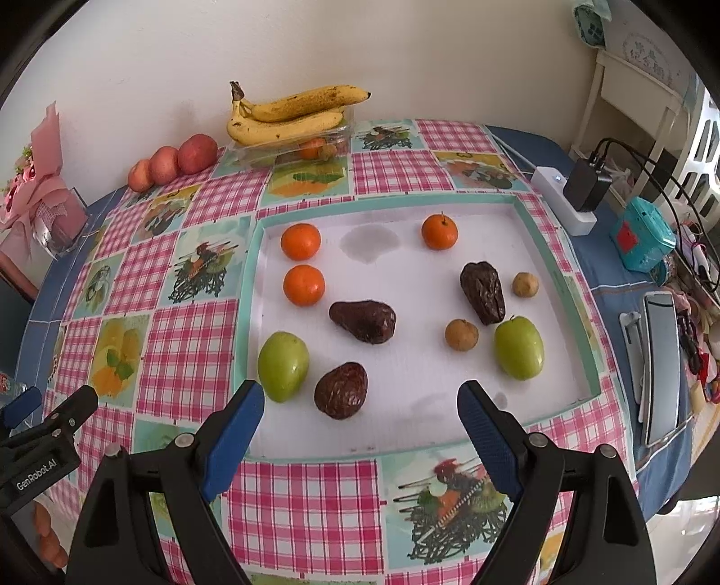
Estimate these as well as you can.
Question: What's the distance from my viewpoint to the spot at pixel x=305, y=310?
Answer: approximately 24.5 cm

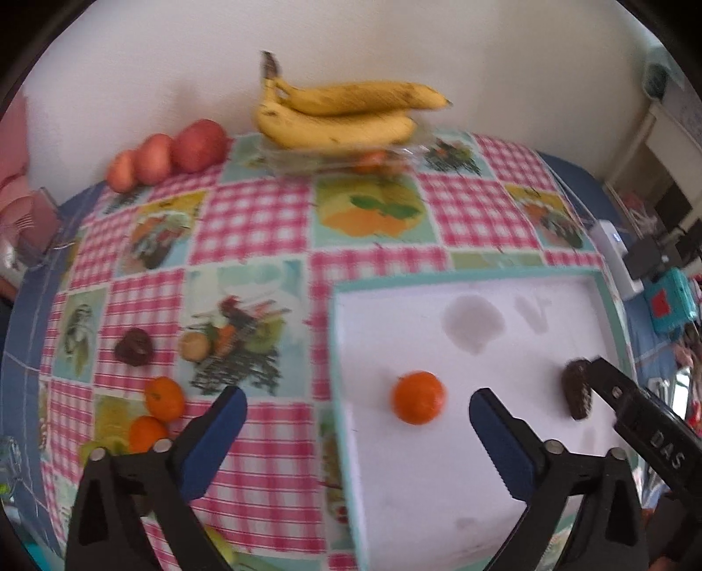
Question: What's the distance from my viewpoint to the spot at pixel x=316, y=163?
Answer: approximately 24.4 cm

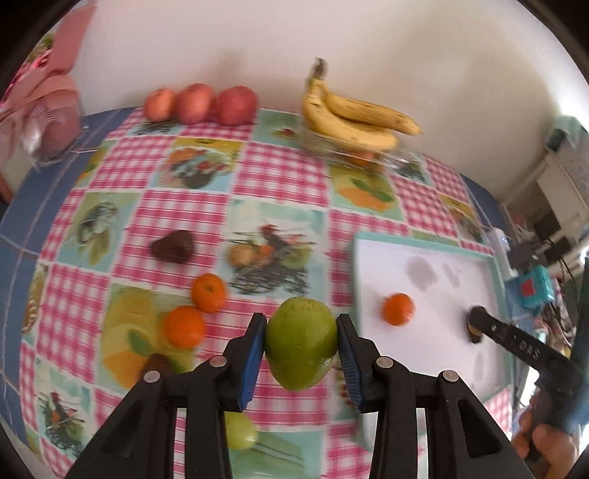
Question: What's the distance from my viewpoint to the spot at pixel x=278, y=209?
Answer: approximately 27.0 cm

